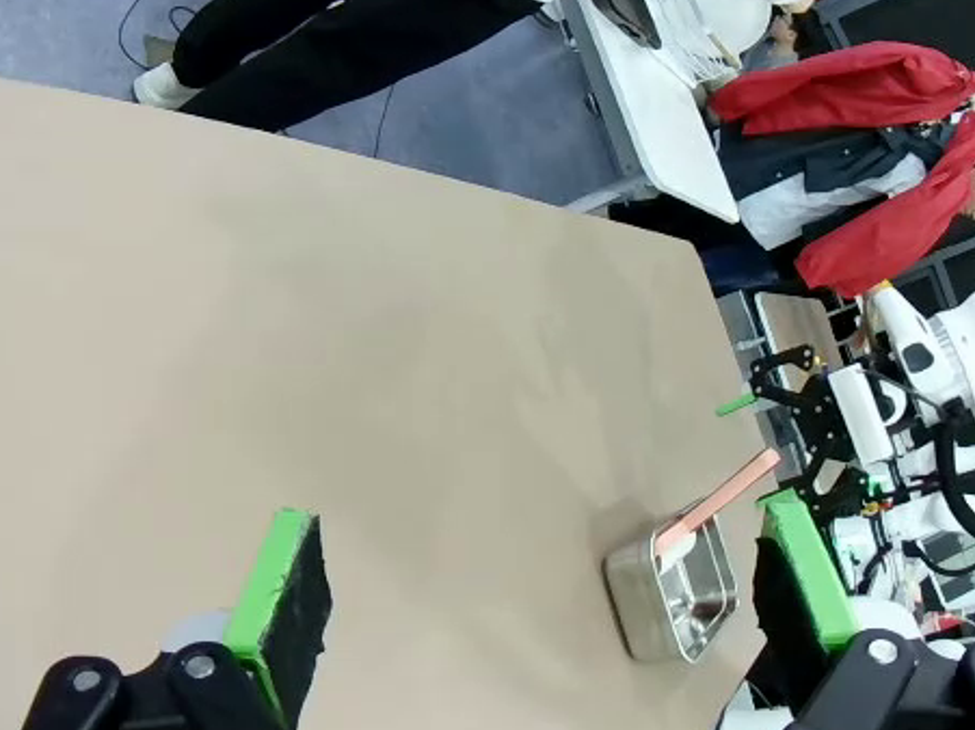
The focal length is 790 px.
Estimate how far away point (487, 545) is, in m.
0.544
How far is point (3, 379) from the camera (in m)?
0.293
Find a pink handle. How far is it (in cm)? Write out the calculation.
Position in the image: (766, 458)
Edges: (655, 549), (777, 452)
Apparent size = sqrt((777 - 655)**2 + (549 - 452)**2) = 156 px
Physical size ~ 13.8 cm
Depth = focal length * physical size / apparent size = 790 * 13.8 / 156 = 69.9 cm
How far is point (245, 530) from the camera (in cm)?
37.9
